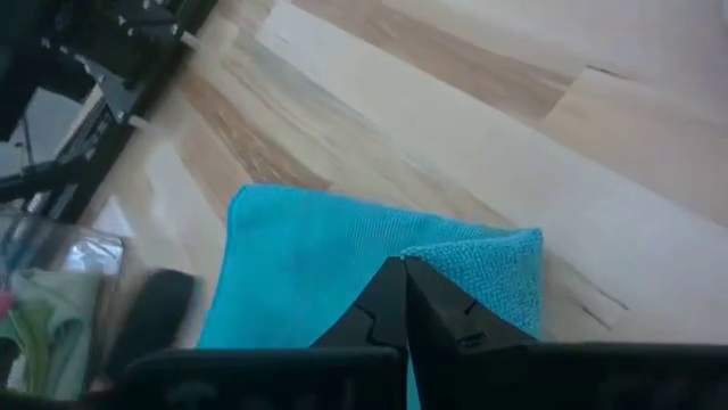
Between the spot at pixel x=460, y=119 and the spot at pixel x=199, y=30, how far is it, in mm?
Best guess: 337 mm.
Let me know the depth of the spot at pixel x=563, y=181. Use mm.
It's about 170 mm away.
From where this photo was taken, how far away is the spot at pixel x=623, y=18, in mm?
Depth: 174 mm.
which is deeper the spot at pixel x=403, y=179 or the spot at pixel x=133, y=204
The spot at pixel x=133, y=204 is more distant.
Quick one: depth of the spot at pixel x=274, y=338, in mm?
221 mm.
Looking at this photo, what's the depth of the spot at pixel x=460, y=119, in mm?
Around 206 mm.
